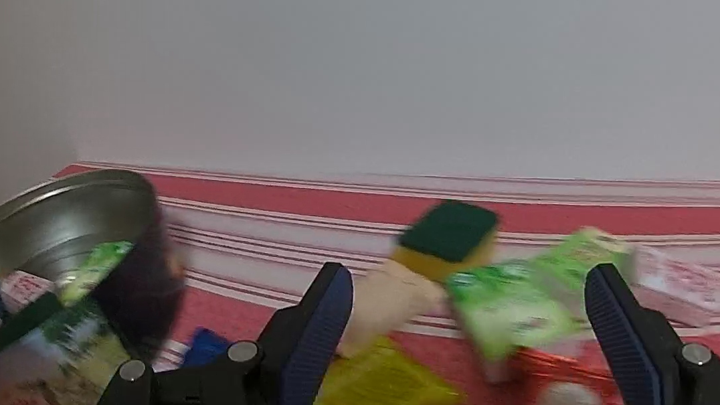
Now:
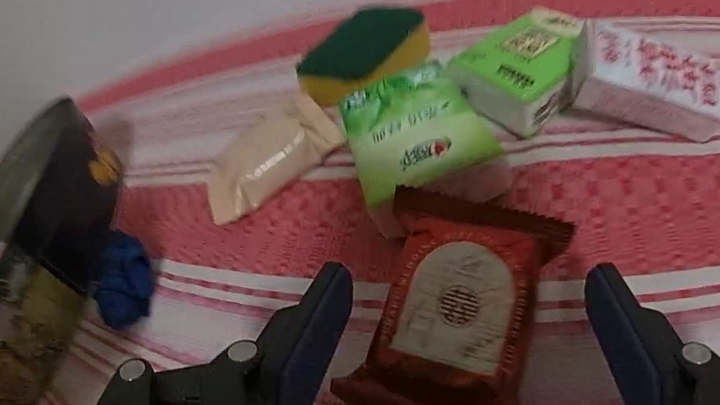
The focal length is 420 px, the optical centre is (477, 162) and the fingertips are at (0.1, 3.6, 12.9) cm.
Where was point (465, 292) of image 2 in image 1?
out of view
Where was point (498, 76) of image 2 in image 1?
[567, 276]
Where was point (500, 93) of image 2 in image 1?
[570, 289]
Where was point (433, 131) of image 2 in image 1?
[531, 311]
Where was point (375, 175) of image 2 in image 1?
[492, 337]
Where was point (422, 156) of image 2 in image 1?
[526, 328]
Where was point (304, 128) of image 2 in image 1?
[407, 291]
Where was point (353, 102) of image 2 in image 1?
[460, 280]
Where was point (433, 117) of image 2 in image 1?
[529, 301]
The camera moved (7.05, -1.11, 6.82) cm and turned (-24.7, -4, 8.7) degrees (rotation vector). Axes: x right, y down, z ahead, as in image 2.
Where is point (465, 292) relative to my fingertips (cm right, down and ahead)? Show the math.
Match in image 1: out of view, so can't triangulate
Depth ≈ 12.3 cm
Right of the camera ≈ -0.3 cm
Down from the camera ≈ 4.0 cm
From the fingertips = (right, down, depth) − fingertips = (-0.3, 4.0, 12.3) − (0.1, 3.6, 12.9) = (-0.4, 0.4, -0.6) cm
Between the fingers? yes
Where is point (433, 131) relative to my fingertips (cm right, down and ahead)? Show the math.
Match in image 1: (531, 311)
Lens distortion: small
Without the rotation = (531, 311) rotated by (24.7, 4, -8.7) degrees = (566, 114)
Parallax in x = 566 − 433 = 133 px
Pixels from centre = 566 − 477 = 89 px
Depth = (focal length × move right − pixels from centre × move ahead) / parallax = (420 × 7.05 − 89 × 6.82) / 133 = (2961 − 606.98) / 133 = 2354.02 / 133 = 17.7 cm
Right of the camera = (x − centre x) × depth / focal length = (433 − 477) × 17.7 / 420 = -1.9 cm
Down from the camera = (y − centre y) × depth / focal length = (131 − 162) × 17.7 / 420 = -1.3 cm
From the fingertips = (right, down, depth) − fingertips = (-1.9, -1.3, 17.7) − (0.1, 3.6, 12.9) = (-2.0, -4.9, 4.8) cm
Between the fingers? no
